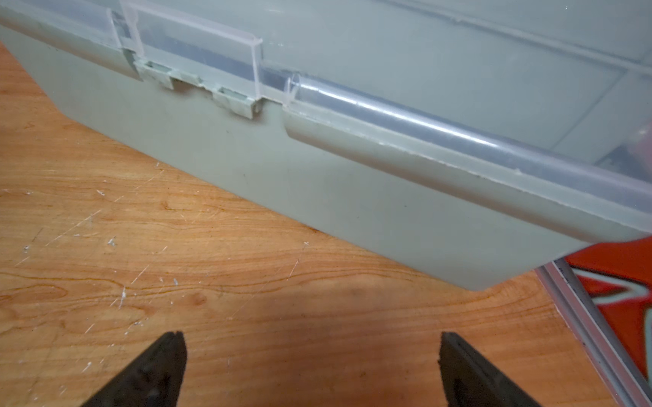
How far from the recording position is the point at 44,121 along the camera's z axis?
24.3 centimetres

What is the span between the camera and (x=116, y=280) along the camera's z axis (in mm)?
165

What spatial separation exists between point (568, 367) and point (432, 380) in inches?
3.84

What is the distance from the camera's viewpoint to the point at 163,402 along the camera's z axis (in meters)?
0.082

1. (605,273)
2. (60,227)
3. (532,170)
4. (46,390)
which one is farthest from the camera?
(605,273)

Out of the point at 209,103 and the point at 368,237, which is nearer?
the point at 209,103

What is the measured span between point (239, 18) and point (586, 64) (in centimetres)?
14.6

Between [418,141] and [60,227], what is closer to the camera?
[418,141]

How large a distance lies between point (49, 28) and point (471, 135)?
22.4cm

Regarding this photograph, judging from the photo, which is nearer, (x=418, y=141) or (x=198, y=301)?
(x=418, y=141)

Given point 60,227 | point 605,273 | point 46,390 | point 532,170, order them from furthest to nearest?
point 605,273, point 60,227, point 46,390, point 532,170

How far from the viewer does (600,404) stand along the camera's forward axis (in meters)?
0.165

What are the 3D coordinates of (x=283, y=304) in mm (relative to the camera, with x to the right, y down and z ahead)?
(-29, 63, 171)

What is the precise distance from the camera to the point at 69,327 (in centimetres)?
14.6

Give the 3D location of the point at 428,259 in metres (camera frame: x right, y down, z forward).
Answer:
(0.070, 0.036, 0.177)

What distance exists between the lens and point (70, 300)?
0.506ft

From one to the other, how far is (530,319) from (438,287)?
6.8cm

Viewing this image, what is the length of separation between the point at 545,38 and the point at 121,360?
0.240 metres

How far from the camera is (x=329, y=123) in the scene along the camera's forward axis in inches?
4.44

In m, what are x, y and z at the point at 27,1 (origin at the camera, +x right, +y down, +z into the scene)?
(-0.161, -0.102, 0.132)

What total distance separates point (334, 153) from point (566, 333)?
210 mm

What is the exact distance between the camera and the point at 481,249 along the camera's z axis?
5.86 inches

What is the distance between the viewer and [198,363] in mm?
144
